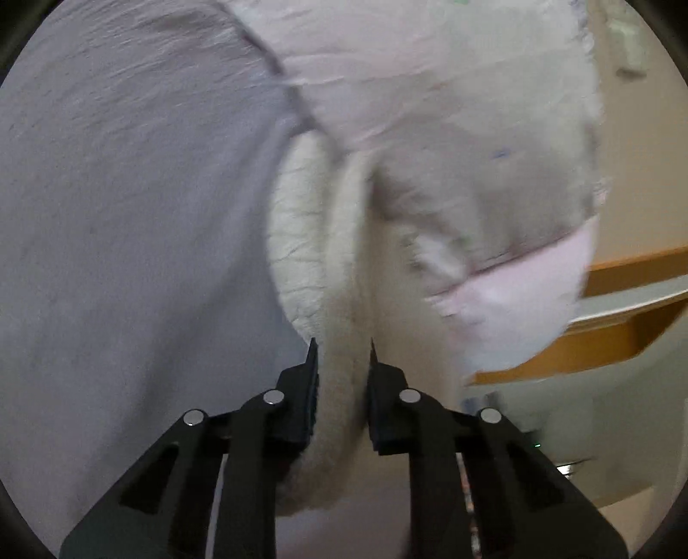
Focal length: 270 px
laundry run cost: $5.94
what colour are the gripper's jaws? The jaws are black.
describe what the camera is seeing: A black two-jaw gripper is around a fold of cream fabric, with a big grey cloth on the left, pale whitish and pinkish fabric above and to the right, and a blurry room behind.
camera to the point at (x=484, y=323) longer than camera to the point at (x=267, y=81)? yep
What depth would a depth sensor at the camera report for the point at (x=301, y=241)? 116 millimetres
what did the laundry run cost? The laundry run cost $5.94.
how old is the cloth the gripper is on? Can't tell the cloth's age from a photo.
